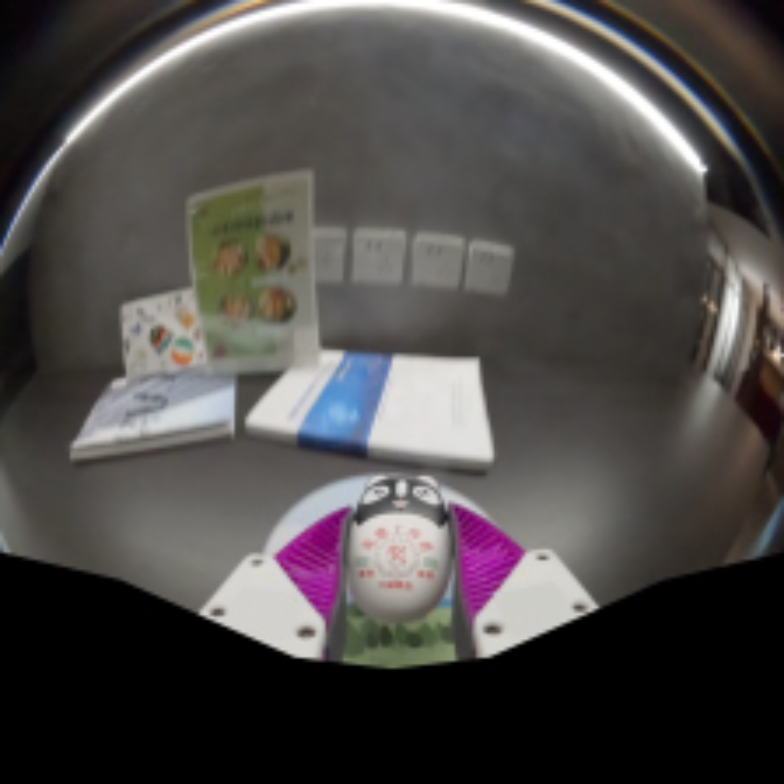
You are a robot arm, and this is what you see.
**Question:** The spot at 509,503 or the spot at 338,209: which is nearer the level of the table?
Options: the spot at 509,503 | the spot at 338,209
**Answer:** the spot at 509,503

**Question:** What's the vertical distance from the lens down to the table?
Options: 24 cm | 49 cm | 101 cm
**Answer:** 24 cm

